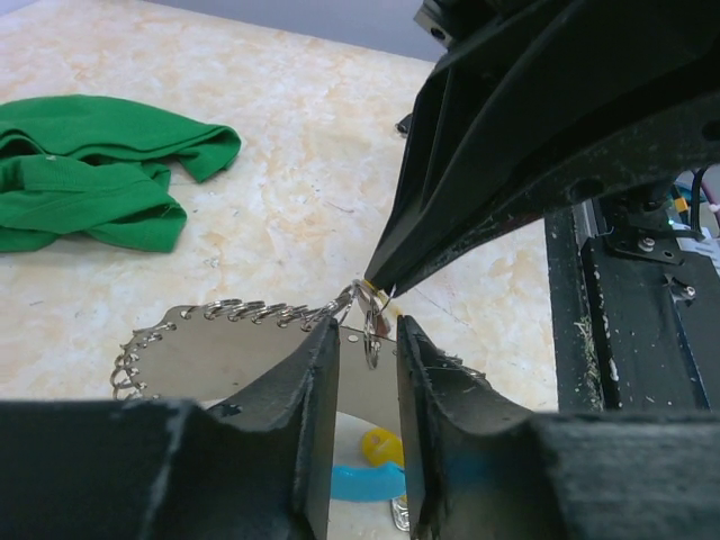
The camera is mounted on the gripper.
The z-distance from the camera to the spot at pixel (181, 96) is 49 cm.
The spot at pixel (703, 389) and the spot at pixel (270, 195) are 37 cm apart.
Going straight from the spot at pixel (521, 214) to the spot at pixel (181, 96) covers 48 cm.
Seen from the camera, the spot at pixel (677, 279) lies further off than the spot at pixel (521, 214) by about 25 cm.
Along the camera's viewing axis, the spot at pixel (638, 398) is 30 cm out.
The scene depth at the spot at pixel (703, 389) is 31 cm.
